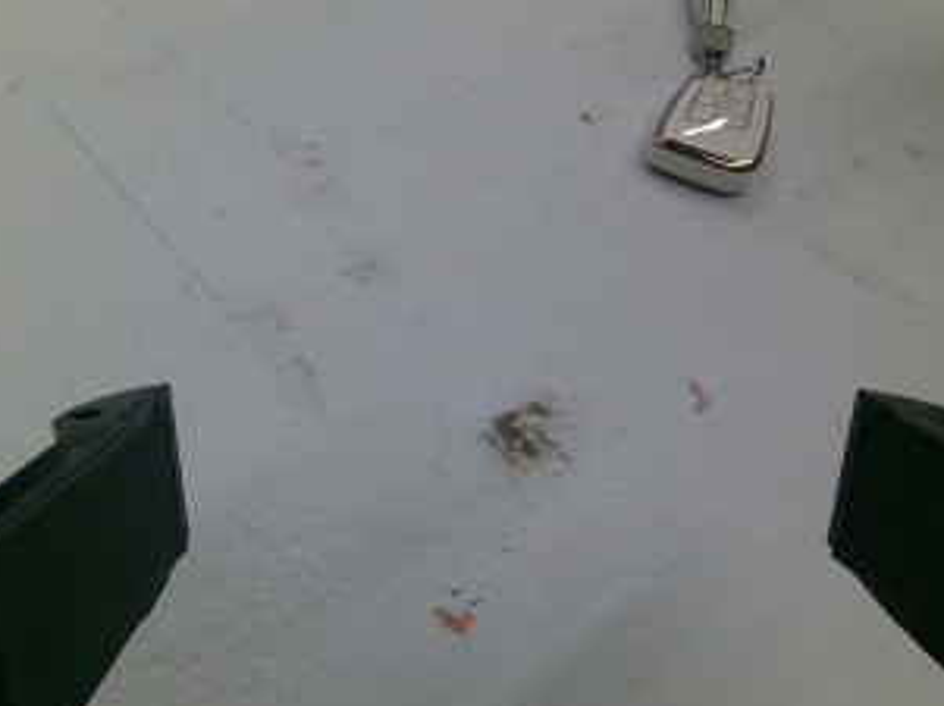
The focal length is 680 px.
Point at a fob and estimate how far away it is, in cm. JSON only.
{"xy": [710, 139], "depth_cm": 25.4}
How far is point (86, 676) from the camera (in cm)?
6.9
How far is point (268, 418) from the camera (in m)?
0.180
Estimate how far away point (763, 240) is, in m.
0.248
